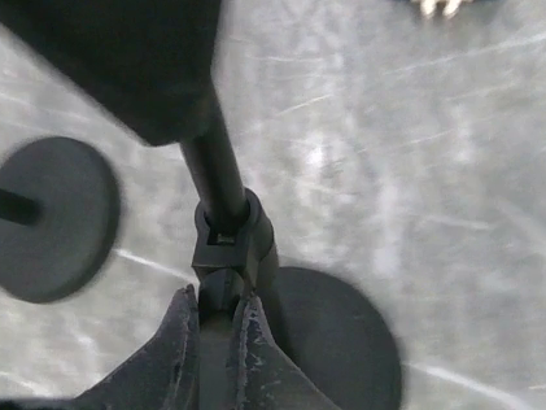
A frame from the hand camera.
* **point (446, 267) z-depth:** 0.29 meters
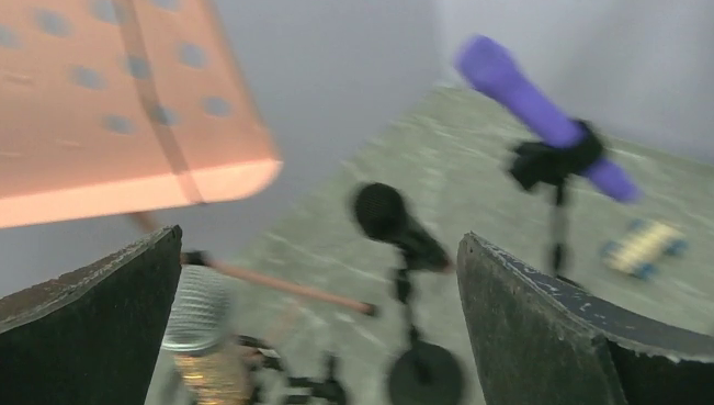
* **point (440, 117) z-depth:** 1.09 meters
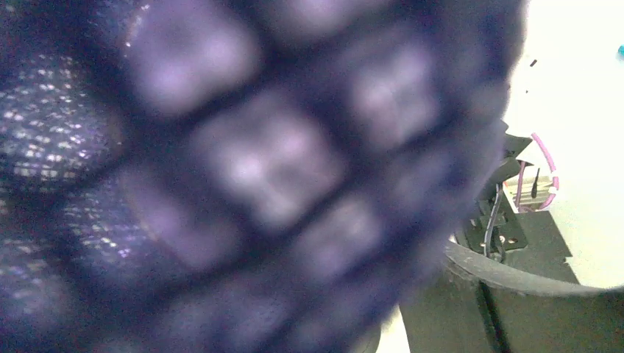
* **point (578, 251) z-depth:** 0.39 meters
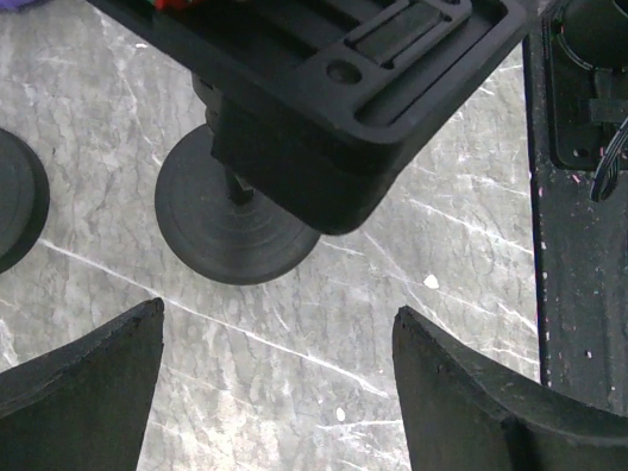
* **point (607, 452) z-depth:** 0.05 meters
